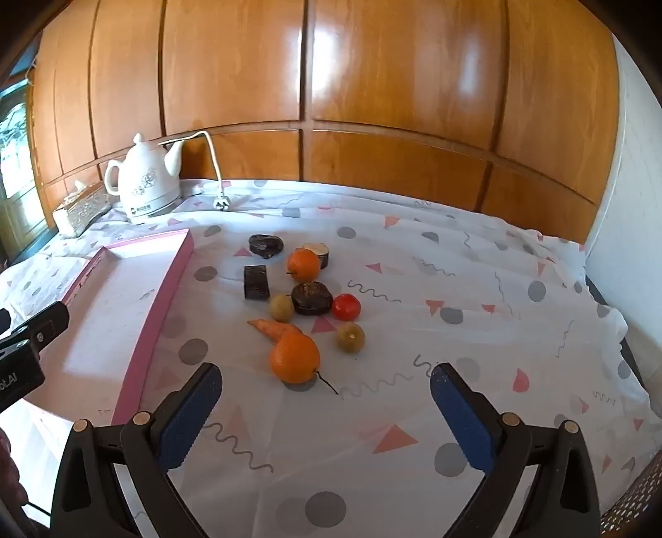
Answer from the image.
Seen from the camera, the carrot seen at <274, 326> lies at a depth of 23 centimeters.
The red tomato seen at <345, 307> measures 3 centimeters across.
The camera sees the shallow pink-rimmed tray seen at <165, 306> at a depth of 24 centimeters.
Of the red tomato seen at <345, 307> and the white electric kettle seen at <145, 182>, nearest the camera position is the red tomato.
